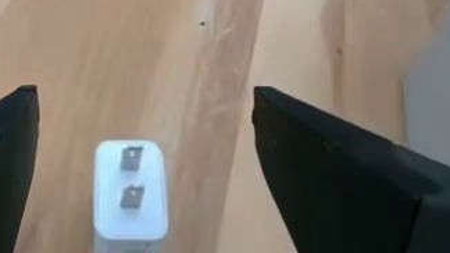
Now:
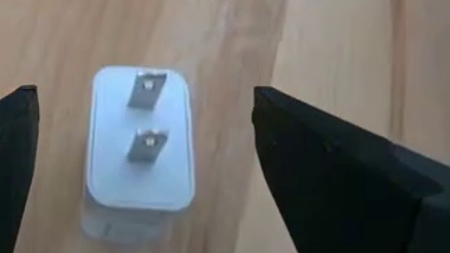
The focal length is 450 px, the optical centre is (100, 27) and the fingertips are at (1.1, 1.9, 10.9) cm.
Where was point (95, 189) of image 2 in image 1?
[100, 228]
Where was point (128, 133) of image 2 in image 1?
[119, 188]
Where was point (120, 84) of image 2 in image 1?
[113, 153]
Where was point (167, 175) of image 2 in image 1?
[149, 216]
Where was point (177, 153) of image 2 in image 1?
[155, 200]
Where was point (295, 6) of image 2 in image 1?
[255, 76]
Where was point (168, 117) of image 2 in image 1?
[149, 175]
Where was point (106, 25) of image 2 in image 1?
[106, 103]
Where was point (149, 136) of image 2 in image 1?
[132, 189]
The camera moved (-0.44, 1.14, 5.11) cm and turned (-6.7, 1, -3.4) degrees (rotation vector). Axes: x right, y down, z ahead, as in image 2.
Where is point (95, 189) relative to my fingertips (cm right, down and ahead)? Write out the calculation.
Match in image 1: (100, 228)
Lens distortion: small
Without the rotation = (100, 228) rotated by (6.7, -1, 3.4) degrees = (82, 167)
Parallax in y = 167 - 189 = -22 px
Pixels from centre = 167 - 27 = 140 px
Depth = (focal length × move down - pixels from centre × move ahead) / parallax = (450 × 1.14 - 140 × 5.11) / (-22) = (513 - 715.4) / (-22) = -202.4 / (-22) = 9.2 cm
Right of the camera = (x - centre x) × depth / focal length = (95 - 100) × 9.2 / 450 = -0.1 cm
Down from the camera = (y - centre y) × depth / focal length = (189 - 27) × 9.2 / 450 = 3.3 cm
From the fingertips = (right, down, depth) - fingertips = (-0.1, 3.3, 9.2) - (1.1, 1.9, 10.9) = (-1.2, 1.4, -1.7) cm
Would the fingertips close on that exact spot? yes
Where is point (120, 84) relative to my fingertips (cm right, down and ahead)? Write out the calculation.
Match in image 1: (113, 153)
Lens distortion: small, but the parallax is too slight for a reliable depth
Estimated depth ≈ 10.8 cm
Right of the camera = (x - centre x) × depth / focal length = (120 - 100) × 10.8 / 450 = 0.5 cm
Down from the camera = (y - centre y) × depth / focal length = (84 - 27) × 10.8 / 450 = 1.4 cm
From the fingertips = (right, down, depth) - fingertips = (0.5, 1.4, 10.8) - (1.1, 1.9, 10.9) = (-0.6, -0.5, -0.1) cm
Would the fingertips close on that exact spot? yes
